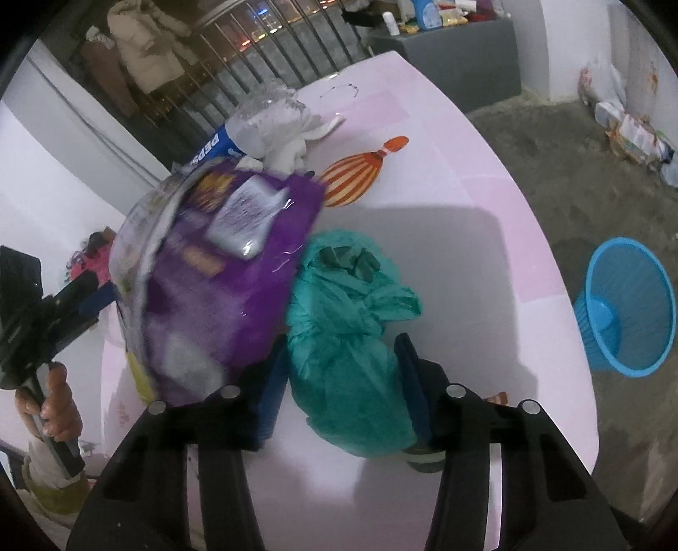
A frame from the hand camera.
Query: For the table seen at [466, 254] and the crumpled green plastic bag seen at [352, 339], which is farther from the camera?
Result: That's the table.
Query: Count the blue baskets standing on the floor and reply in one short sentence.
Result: There is one blue basket on the floor.
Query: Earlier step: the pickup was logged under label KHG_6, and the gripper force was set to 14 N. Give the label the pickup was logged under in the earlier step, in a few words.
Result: Label KHG_6
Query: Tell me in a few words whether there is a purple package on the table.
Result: Yes, there is.
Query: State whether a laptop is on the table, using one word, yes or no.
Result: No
